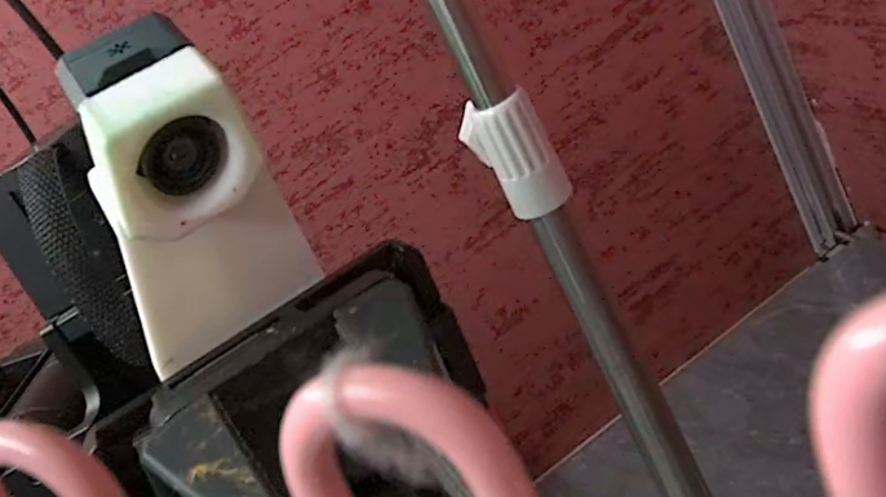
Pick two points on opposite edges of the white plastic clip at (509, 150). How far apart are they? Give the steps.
True span ≈ 5.0 cm
Endpoints: (489, 109), (543, 216)
Apparent span = √((543 − 489)² + (216 − 109)²) = 120 px
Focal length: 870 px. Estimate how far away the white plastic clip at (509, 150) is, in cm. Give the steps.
Distance = focal length × true span / apparent span = 870 × 5.0 / 120 = 36.2 cm
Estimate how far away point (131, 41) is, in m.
0.205
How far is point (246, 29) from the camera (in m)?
0.740
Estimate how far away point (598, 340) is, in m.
0.399
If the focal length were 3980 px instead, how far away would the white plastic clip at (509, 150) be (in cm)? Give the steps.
Distance = focal length × true span / apparent span = 3980 × 5.0 / 120 = 165.8 cm
